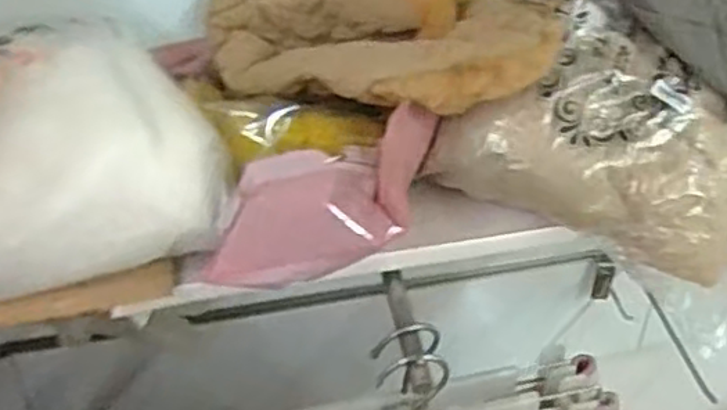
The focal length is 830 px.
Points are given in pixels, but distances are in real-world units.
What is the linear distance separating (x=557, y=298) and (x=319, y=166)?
1.797ft

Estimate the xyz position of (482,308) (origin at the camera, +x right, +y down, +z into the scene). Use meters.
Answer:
(0.147, 0.127, 1.027)

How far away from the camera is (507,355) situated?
1053 mm

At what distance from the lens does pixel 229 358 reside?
1.015 m

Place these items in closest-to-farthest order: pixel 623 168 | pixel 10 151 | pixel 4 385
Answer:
pixel 10 151, pixel 623 168, pixel 4 385

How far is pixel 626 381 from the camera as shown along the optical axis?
137.8cm

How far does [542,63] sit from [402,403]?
11.35 inches

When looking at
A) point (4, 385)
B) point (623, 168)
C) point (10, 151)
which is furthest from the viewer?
point (4, 385)

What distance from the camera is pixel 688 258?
0.605m

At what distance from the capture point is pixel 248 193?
0.575m

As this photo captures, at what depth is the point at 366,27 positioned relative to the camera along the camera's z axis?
2.179ft

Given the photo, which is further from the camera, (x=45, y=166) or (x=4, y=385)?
(x=4, y=385)

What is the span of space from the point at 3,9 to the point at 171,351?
47.9 centimetres

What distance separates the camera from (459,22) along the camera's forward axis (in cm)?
63.0

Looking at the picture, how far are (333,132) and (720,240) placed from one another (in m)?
0.304

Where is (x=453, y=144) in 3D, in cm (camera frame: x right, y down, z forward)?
(6.9, -4.6, 63.4)

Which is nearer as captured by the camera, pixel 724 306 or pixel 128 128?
pixel 128 128

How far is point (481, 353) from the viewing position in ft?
3.424

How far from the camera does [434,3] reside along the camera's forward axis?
0.612 metres

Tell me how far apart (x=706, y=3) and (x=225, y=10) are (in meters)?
0.387

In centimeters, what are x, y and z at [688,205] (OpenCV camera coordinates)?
(24.0, 0.1, 59.3)

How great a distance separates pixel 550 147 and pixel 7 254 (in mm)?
368

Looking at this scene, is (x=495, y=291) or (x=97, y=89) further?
(x=495, y=291)
